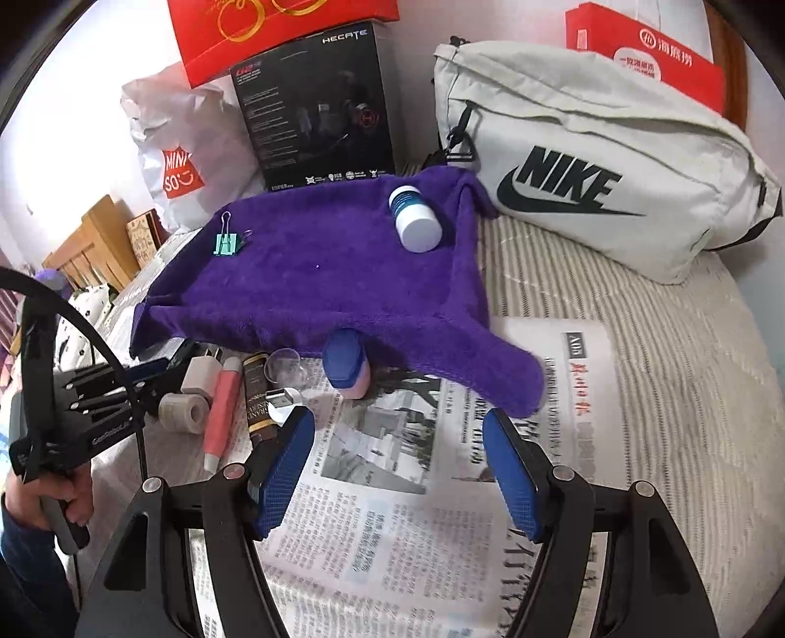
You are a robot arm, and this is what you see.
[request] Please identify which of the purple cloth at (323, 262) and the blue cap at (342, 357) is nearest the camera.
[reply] The blue cap, by the look of it.
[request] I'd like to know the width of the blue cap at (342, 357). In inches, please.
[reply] Around 1.0 inches across.
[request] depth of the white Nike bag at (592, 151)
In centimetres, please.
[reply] It's 17.7 centimetres away.
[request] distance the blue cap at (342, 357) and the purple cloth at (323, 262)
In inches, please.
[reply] Estimated: 5.4 inches.
